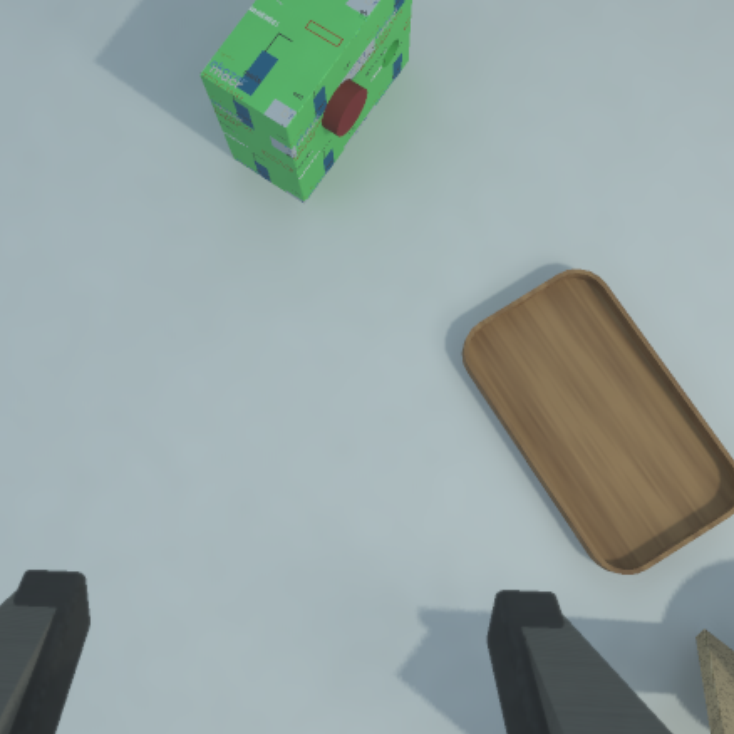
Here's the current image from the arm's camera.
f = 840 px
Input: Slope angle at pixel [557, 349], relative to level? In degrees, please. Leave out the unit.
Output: 0
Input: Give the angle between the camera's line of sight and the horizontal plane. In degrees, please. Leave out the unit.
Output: 80
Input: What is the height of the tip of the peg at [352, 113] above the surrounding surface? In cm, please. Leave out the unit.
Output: 1.0
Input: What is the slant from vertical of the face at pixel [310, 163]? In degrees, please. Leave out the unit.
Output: 0
